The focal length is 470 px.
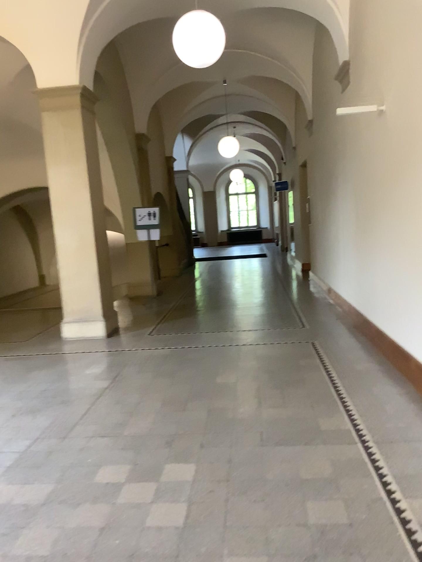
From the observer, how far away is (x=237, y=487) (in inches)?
103

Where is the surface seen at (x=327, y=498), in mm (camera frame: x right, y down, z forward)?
(620, 1181, 2469)

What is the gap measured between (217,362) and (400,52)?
10.7 ft

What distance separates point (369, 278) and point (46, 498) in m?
3.55

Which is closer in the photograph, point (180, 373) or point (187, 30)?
point (187, 30)

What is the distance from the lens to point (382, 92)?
158 inches

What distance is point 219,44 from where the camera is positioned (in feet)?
14.1

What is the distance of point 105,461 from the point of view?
2.97m

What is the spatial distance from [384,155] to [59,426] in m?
3.53

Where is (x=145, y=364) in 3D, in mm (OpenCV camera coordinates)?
(-686, 947, 4938)

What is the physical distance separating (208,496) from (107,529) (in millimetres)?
556

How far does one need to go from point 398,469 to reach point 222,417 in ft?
4.31

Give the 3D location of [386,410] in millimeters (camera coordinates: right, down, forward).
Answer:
(1323, 1017, 3502)

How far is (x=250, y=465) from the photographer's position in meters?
2.85

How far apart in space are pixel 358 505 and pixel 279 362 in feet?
8.05

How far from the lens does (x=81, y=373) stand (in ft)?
15.5

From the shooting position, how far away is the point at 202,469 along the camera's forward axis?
282 cm

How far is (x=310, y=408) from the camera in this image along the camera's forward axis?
3670mm

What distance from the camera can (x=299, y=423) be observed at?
134 inches
